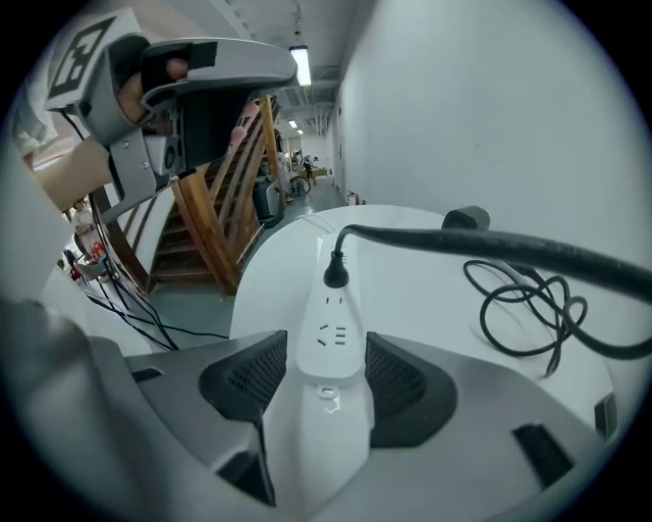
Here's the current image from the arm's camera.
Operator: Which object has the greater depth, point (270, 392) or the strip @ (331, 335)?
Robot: strip @ (331, 335)
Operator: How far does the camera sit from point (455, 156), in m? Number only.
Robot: 0.367
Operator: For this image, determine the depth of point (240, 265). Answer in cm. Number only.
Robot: 138.6
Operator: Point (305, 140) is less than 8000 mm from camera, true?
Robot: yes
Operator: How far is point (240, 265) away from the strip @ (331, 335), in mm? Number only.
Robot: 1522
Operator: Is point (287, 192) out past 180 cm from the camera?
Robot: yes
